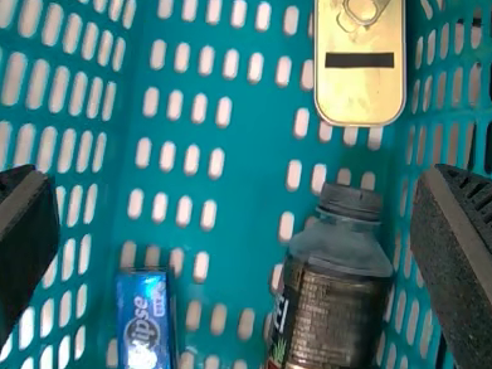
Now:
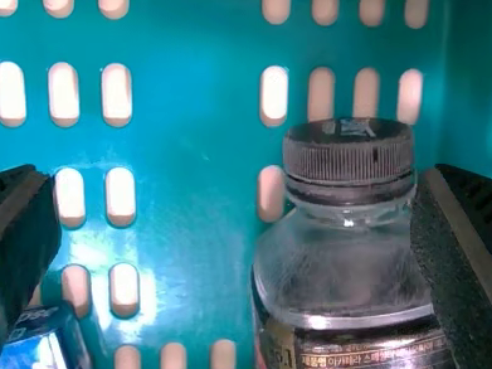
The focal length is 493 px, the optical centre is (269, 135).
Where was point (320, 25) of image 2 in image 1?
[321, 142]
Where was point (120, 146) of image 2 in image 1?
[213, 190]
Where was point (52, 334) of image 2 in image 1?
[164, 276]
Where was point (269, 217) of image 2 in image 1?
[283, 239]
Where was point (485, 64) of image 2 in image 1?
[399, 171]
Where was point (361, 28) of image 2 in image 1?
[343, 146]
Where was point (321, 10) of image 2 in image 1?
[322, 135]
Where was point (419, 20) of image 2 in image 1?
[376, 146]
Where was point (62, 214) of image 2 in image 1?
[178, 220]
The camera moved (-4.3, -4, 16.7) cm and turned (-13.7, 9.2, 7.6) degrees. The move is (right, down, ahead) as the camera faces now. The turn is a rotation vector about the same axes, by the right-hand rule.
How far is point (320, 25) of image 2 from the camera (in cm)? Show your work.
In image 1: (321, 142)
Lens distortion: small
With the camera's turn undone = (321, 142) rotated by (13.7, -9.2, -7.6) degrees = (234, 21)
Shift in x = 234 − 320 = -86 px
Pixels from centre = 234 − 269 = -35 px
Depth = (focal length × move right − pixels from centre × move ahead) ÷ shift = (493 × (-4.3) − (-35) × 16.7) ÷ (-86) = (-2119.9 − (-584.5)) ÷ (-86) = -1535.4 ÷ (-86) = 17.9 cm
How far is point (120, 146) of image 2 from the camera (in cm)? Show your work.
In image 1: (213, 190)
Lens distortion: small
With the camera's turn undone = (213, 190) rotated by (13.7, -9.2, -7.6) degrees = (131, 84)
Shift in y = 84 − 146 = -62 px
Pixels from centre = 84 − 135 = -51 px
Depth = (focal length × move down − pixels from centre × move ahead) ÷ shift = (493 × (-4) − (-51) × 16.7) ÷ (-62) = (-1972 − (-851.7)) ÷ (-62) = -1120.3 ÷ (-62) = 18.1 cm
